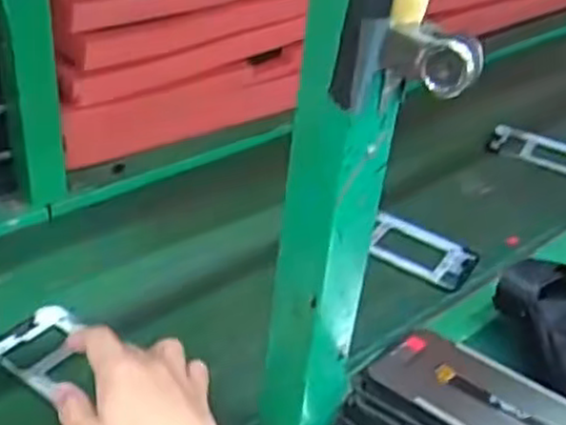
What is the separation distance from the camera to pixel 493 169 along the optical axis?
0.942 m

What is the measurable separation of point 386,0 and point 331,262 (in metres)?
0.161

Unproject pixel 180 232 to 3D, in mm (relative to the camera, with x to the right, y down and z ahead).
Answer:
(-104, 20, 752)

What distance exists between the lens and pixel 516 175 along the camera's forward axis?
3.066 feet

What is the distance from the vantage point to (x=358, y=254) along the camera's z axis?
45.4 cm

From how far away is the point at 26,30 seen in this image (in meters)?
0.671

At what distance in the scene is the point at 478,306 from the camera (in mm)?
710

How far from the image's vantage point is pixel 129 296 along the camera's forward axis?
68.4 centimetres

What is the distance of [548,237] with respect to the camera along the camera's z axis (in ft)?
2.751

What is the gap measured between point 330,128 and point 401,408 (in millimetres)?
227

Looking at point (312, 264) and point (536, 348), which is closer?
point (312, 264)

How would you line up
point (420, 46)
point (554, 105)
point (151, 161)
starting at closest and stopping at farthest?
point (420, 46) < point (151, 161) < point (554, 105)

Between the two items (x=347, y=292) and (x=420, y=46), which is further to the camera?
(x=347, y=292)

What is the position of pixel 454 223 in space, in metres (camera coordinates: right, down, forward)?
(0.185, 0.012, 0.800)

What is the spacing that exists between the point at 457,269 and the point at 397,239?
0.268ft

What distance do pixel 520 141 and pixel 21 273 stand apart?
2.169 feet

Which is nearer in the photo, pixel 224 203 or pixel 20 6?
pixel 20 6

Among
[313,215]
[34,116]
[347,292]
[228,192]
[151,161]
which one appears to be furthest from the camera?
[151,161]

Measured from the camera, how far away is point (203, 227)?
752 mm

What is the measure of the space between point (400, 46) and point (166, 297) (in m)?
0.401

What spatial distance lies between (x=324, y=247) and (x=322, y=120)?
3.14 inches

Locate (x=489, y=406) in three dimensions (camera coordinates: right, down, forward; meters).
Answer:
(0.140, 0.132, 0.505)

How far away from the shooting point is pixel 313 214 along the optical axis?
1.387ft
